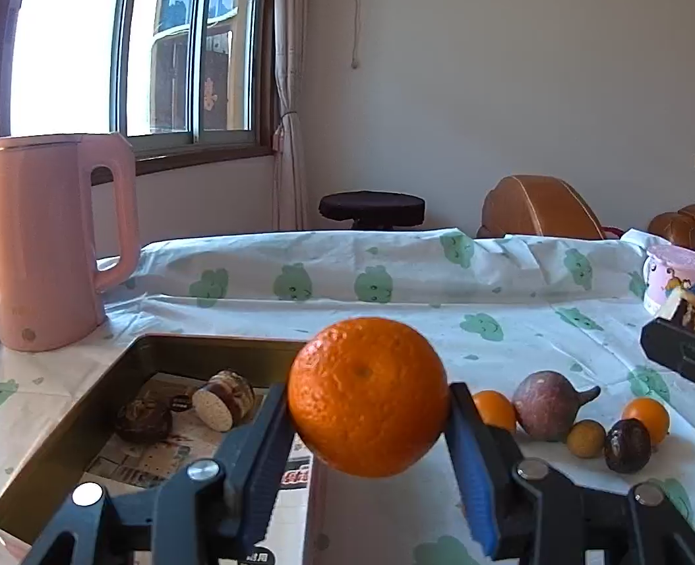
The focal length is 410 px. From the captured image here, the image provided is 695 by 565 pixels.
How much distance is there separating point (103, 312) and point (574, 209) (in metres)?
1.477

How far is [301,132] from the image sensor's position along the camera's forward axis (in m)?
2.540

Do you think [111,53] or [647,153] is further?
[647,153]

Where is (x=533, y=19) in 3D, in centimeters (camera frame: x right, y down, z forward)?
(116.5, -170.3, 197.9)

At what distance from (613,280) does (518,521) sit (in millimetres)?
541

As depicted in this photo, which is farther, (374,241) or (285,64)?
(285,64)

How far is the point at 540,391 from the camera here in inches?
8.92

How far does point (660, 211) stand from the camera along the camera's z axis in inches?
84.26

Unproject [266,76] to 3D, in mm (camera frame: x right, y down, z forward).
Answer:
(-500, -1236, 2164)

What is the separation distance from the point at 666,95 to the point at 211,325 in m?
3.019

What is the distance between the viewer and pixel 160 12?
1332 mm

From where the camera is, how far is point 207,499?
69mm

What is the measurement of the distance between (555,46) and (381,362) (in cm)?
277.3

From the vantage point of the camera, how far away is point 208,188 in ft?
5.791

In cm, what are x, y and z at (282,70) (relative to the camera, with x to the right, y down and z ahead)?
(-39.2, -123.8, 211.4)

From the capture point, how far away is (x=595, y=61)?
1.957 metres

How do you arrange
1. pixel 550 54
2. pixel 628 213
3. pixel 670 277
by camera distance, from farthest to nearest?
pixel 628 213, pixel 550 54, pixel 670 277

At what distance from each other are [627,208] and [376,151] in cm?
175.5

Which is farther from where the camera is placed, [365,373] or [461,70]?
[461,70]

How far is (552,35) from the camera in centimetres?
198.2

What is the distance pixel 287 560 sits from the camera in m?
0.158

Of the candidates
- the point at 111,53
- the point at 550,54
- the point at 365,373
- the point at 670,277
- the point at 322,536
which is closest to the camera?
the point at 365,373

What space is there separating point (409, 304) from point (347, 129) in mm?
2307
